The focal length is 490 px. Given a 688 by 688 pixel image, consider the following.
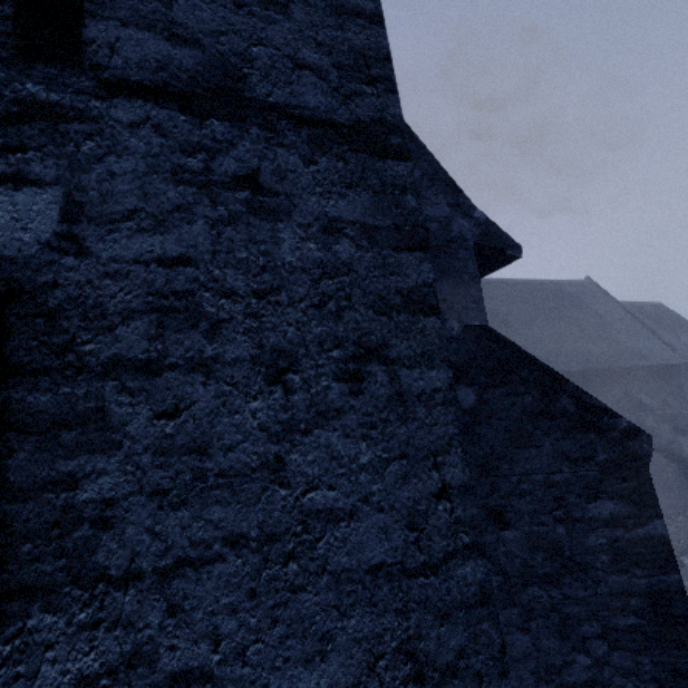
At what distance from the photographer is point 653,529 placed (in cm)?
446

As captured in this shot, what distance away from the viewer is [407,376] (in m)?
1.93

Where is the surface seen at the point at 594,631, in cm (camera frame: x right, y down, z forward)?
(214, 244, 449)

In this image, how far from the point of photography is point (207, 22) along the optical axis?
191cm

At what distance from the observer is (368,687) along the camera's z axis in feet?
5.36

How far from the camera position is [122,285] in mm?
1570

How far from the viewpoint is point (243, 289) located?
1.73 m

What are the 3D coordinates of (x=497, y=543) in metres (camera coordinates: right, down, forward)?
(1.41, 1.83, 4.77)

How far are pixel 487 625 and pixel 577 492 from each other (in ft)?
10.6

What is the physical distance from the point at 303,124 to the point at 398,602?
1.83 m

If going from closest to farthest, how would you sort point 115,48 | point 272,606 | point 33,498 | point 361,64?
1. point 33,498
2. point 272,606
3. point 115,48
4. point 361,64

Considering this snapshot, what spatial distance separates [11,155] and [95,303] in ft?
1.81

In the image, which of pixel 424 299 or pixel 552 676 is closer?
pixel 424 299

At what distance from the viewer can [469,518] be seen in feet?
6.27

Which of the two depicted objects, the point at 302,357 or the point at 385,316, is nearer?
the point at 302,357

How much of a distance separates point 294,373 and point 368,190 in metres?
0.86

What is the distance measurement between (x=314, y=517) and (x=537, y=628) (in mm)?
3926

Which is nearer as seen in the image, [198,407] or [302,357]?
[198,407]

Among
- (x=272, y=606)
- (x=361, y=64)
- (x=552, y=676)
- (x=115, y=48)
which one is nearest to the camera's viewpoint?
(x=272, y=606)

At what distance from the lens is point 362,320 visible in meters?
1.91

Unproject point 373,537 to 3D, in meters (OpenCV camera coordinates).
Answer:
(0.10, 0.65, 1.74)

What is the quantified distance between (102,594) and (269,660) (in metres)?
0.53

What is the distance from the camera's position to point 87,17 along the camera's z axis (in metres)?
1.70
